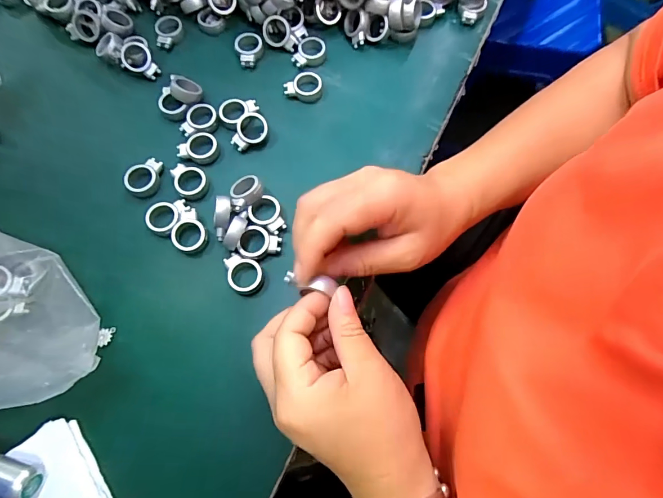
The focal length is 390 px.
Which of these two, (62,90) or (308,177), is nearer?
(308,177)

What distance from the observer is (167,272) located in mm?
307

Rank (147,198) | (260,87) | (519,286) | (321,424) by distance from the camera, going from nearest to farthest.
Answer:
(321,424), (519,286), (147,198), (260,87)

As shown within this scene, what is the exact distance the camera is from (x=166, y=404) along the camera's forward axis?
277 millimetres

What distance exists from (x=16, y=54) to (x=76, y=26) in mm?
71

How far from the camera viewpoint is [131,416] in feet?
0.881

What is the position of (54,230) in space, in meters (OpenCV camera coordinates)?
(-0.228, -0.016, 0.323)

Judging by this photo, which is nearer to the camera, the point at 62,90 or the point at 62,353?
the point at 62,353

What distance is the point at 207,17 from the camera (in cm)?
38.2

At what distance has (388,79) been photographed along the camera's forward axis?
1.221ft

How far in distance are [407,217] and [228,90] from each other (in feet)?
0.746

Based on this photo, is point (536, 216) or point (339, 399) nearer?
point (339, 399)

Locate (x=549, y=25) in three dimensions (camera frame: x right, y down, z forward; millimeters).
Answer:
(425, -436, 767)

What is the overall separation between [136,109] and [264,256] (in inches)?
7.59

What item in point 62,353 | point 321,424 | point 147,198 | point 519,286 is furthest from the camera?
point 147,198

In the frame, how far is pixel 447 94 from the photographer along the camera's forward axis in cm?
36.4

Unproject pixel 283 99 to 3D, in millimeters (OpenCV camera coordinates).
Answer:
(-44, -136, 356)

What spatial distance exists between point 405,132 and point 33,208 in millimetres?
326

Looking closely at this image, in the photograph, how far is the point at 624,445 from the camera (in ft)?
0.427

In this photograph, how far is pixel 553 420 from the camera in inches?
6.12

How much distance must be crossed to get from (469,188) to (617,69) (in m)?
0.133

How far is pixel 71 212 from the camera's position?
33.3 centimetres

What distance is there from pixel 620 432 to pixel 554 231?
10.4cm
